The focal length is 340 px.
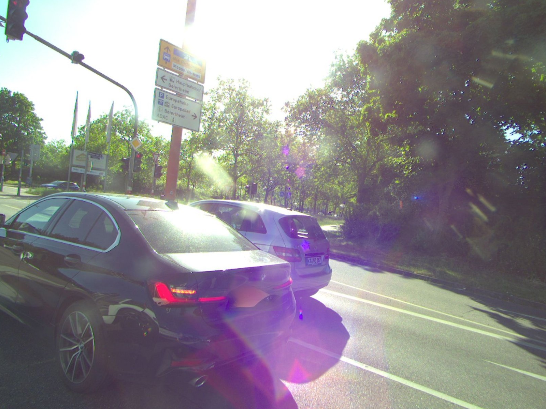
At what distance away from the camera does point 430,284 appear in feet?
32.4

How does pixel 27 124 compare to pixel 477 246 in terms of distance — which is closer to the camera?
pixel 477 246

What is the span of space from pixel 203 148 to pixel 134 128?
9111 millimetres

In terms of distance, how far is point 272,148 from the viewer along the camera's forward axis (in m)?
33.1

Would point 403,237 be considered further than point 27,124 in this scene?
No

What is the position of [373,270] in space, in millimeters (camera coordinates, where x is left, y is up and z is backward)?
(-3435, -2179, -11281)

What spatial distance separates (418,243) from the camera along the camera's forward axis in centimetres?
1371

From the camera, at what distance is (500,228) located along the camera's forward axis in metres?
12.3

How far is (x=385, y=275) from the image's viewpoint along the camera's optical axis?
1046 cm

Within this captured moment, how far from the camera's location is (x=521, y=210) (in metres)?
14.1

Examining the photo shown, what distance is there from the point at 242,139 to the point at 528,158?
3264 centimetres

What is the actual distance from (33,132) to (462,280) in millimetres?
71063

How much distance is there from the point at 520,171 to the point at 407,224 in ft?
17.3

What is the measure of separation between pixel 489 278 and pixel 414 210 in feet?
17.3

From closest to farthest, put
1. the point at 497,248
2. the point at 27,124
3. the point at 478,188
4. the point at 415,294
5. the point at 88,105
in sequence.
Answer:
the point at 415,294 → the point at 497,248 → the point at 478,188 → the point at 88,105 → the point at 27,124

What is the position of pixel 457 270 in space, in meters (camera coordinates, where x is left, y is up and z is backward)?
(-6.55, -2.25, -11.59)

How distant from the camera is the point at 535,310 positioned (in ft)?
26.0

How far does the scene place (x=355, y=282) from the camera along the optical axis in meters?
8.54

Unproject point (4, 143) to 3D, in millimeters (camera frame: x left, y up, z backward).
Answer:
(40646, 8864, -53512)

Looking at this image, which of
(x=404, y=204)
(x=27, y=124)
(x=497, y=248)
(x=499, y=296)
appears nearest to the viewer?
(x=499, y=296)

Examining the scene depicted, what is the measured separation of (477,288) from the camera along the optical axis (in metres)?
9.49

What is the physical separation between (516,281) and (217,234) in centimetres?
1128

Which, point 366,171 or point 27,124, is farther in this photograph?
point 27,124
